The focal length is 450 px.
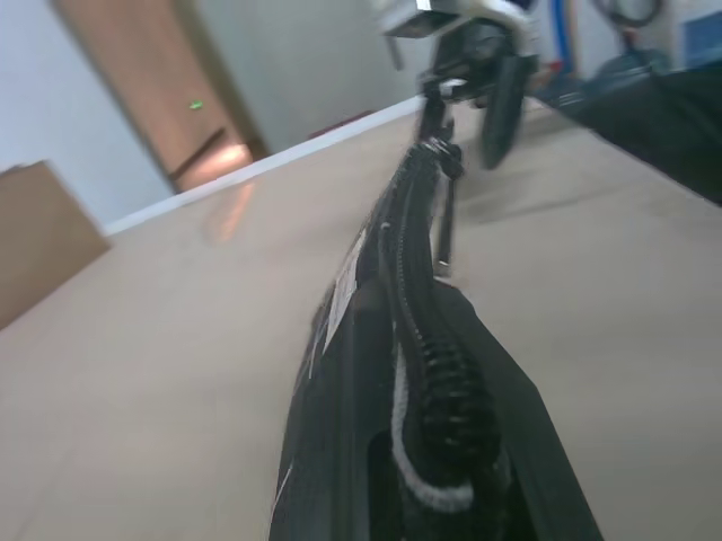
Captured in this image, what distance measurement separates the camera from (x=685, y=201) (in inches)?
9.19

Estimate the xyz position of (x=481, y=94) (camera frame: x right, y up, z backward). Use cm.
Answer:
(8.0, 11.9, -30.1)

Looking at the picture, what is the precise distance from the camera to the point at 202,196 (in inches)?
26.97

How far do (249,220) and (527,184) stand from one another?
29.7cm

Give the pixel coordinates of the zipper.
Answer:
(423, 339)

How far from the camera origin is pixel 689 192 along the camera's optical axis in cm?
23.8

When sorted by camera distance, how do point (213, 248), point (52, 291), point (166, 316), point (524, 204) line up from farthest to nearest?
1. point (52, 291)
2. point (213, 248)
3. point (166, 316)
4. point (524, 204)

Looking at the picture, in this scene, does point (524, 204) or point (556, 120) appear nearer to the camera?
point (524, 204)

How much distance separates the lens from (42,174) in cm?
61.6

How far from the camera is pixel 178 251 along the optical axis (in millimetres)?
497

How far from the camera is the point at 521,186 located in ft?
1.006

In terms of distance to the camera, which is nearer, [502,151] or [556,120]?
[502,151]

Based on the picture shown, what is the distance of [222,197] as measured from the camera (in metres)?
0.627

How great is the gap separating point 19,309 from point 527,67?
0.633 m

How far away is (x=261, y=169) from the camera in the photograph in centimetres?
67.8

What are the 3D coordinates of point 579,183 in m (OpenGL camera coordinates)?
(0.139, 0.056, -0.285)

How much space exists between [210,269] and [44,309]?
26.8cm

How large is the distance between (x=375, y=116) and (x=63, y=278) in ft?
1.618
